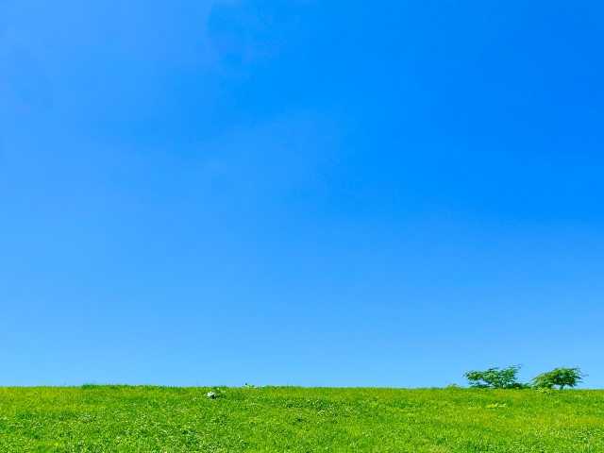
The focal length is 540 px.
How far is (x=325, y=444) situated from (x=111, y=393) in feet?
33.9

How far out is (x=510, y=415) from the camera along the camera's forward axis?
22.4 metres

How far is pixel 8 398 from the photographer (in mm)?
21469

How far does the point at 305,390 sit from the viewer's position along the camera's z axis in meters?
25.2

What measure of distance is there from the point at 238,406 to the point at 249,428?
285 cm

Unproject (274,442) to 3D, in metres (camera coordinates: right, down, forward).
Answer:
(-0.92, 7.14, 17.78)

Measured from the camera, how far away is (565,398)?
2569 cm

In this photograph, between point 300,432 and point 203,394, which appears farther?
point 203,394

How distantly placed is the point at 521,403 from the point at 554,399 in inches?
85.6

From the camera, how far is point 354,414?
21516mm

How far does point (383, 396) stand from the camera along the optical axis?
2442 centimetres

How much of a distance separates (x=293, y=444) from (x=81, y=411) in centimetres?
826

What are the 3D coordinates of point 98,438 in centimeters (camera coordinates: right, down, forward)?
(-651, 678, 1720)

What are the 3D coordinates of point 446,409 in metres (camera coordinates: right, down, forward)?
(6.24, 7.87, 23.16)

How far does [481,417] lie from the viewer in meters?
21.9

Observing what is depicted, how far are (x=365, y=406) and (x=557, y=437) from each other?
7343 mm

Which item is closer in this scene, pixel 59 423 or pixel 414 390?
pixel 59 423

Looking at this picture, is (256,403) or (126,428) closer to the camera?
(126,428)

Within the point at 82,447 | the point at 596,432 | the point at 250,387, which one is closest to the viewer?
the point at 82,447

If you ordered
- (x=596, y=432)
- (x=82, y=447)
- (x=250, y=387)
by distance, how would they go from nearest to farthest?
(x=82, y=447) < (x=596, y=432) < (x=250, y=387)

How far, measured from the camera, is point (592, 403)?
24.9 meters

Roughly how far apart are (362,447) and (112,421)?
8.77 meters

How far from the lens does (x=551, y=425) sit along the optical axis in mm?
20938
